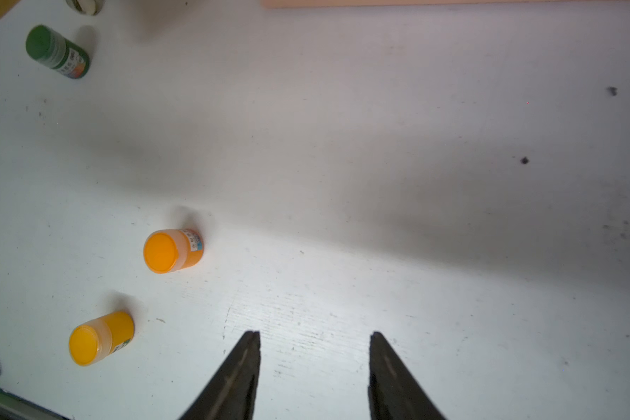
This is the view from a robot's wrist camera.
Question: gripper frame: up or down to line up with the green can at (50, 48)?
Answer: up

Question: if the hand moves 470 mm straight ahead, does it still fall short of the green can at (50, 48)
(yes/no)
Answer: no

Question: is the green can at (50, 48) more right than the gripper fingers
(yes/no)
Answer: no

